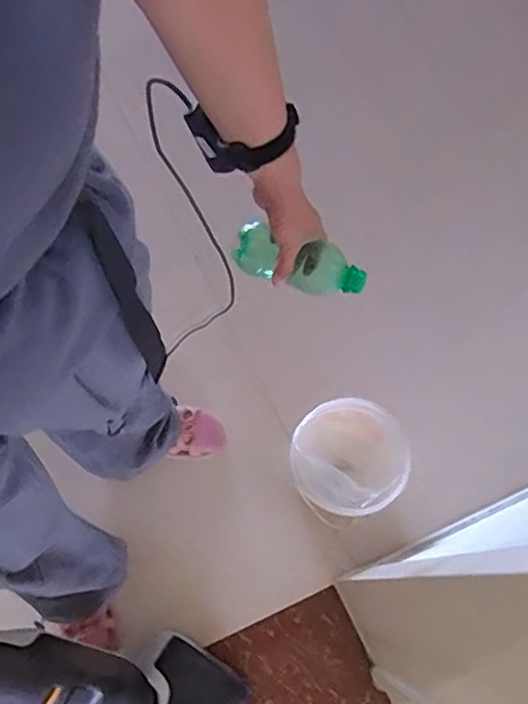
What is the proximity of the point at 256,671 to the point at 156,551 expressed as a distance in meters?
0.310

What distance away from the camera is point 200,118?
0.592 meters

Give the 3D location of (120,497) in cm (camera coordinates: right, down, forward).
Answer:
(-30.6, 30.8, 125.6)

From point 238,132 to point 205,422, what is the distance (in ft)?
2.713

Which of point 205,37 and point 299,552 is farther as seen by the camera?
point 299,552

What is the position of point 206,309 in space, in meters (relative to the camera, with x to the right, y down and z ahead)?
(-0.137, -0.098, 1.466)

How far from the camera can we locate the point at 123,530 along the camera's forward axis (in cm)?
122.6

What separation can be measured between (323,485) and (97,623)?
1.679 feet

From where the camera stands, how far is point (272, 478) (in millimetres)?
1324

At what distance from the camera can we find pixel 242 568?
4.067 feet

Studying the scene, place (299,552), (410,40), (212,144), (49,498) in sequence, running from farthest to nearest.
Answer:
(410,40)
(299,552)
(49,498)
(212,144)

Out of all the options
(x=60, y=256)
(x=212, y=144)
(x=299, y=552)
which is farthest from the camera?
(x=299, y=552)

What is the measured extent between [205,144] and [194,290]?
0.862m

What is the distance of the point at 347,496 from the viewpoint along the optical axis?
110.7 centimetres

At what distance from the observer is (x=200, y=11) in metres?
0.434

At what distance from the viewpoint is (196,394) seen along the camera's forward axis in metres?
1.361

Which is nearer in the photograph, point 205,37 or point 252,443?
point 205,37

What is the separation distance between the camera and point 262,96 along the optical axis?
1.723 feet

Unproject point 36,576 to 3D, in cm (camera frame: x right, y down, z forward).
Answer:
(-32.4, 31.9, 82.2)

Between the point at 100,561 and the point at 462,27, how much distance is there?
1.694m

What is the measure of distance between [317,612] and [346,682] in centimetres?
14.0

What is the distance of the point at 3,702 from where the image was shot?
71.0 centimetres

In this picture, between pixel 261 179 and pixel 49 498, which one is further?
pixel 49 498
